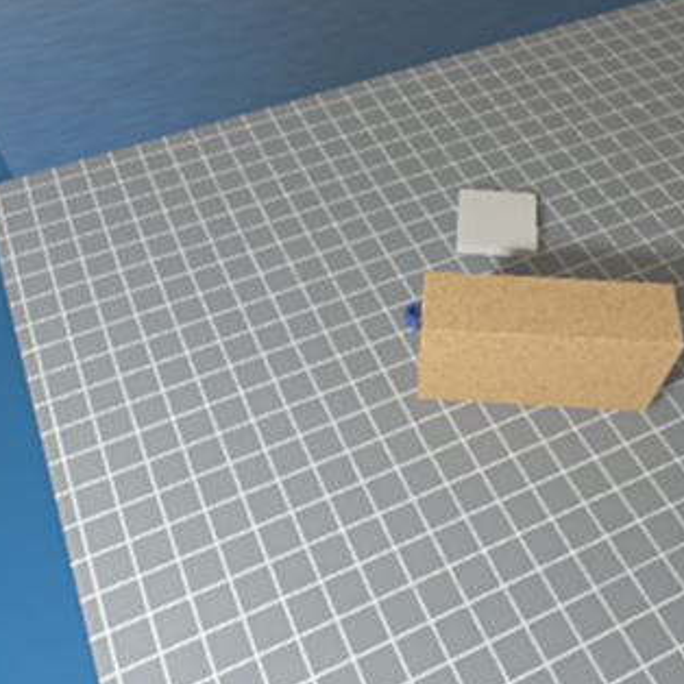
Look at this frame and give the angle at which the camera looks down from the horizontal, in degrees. 54
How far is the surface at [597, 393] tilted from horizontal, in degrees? 90
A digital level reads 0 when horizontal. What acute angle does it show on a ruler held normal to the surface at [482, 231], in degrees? 90
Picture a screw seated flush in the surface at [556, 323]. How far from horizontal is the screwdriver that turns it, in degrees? 90
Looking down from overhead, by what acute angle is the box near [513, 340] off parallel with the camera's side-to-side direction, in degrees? 6
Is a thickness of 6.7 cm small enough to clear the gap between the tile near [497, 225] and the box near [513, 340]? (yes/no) Yes.
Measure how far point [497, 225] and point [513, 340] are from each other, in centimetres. 19.2
